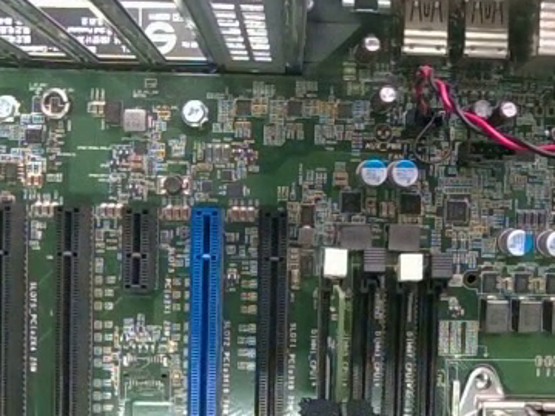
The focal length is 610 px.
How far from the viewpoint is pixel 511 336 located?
0.190 m

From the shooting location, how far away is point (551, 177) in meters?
0.190

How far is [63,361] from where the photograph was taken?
189 mm

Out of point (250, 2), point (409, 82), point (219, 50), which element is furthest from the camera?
point (409, 82)

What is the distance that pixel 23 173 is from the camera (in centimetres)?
19.4

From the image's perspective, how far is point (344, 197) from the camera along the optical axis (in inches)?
7.53

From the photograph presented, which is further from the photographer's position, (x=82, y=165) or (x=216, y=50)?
(x=82, y=165)

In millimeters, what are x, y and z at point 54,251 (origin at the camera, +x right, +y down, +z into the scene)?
(-69, 14, 193)

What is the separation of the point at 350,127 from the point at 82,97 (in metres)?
0.084

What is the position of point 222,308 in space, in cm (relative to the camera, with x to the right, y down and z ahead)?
(-1.7, 3.2, 19.1)

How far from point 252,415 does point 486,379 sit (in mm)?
76

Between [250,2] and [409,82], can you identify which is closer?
[250,2]

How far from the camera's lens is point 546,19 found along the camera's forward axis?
16.3 cm

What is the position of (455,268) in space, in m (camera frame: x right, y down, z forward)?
(0.057, 0.019, 0.190)

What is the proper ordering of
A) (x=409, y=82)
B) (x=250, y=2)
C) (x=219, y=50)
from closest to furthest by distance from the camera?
(x=250, y=2) → (x=219, y=50) → (x=409, y=82)

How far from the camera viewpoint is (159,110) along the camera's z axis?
0.634ft

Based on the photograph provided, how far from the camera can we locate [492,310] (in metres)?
0.183

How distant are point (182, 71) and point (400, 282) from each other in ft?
0.307

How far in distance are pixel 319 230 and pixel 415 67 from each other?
6.0 centimetres

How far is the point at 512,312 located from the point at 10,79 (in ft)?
0.570

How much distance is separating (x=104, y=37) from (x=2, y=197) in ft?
0.209

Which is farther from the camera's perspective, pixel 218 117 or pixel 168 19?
pixel 218 117

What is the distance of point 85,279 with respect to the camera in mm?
191
